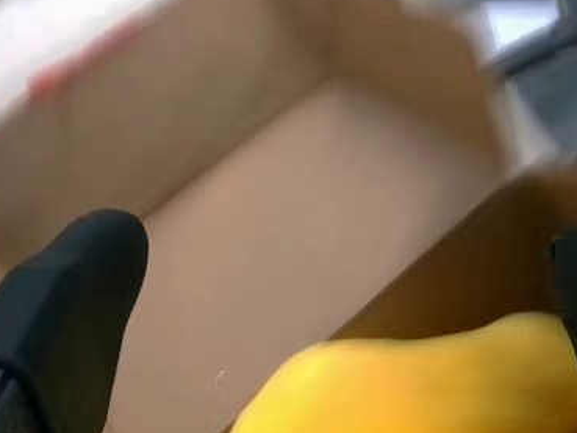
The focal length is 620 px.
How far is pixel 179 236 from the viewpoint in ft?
0.862

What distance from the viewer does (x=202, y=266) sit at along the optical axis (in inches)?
10.08

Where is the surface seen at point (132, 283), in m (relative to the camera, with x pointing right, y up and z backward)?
(-0.025, -0.011, -0.098)

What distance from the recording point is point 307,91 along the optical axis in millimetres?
285

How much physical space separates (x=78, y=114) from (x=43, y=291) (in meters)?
0.192

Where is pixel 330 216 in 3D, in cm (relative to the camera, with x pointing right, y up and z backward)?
(1.7, 0.0, -25.6)

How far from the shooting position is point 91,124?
252 mm

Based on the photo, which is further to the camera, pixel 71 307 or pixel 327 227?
pixel 327 227

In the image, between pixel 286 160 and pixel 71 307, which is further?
pixel 286 160

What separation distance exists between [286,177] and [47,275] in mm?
196

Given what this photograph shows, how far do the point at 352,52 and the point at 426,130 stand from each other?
0.049m

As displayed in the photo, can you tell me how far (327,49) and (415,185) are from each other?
7.9cm

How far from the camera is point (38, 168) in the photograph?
0.246 m

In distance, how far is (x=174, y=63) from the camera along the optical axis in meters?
0.260

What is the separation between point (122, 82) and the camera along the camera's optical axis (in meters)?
0.253

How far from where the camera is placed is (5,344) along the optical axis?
0.210ft

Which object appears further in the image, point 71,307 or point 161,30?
point 161,30

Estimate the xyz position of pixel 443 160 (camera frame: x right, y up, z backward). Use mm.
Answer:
(64, 23, -253)

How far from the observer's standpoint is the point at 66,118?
9.69 inches

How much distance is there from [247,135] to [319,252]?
0.229 ft

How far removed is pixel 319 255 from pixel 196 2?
0.390 feet
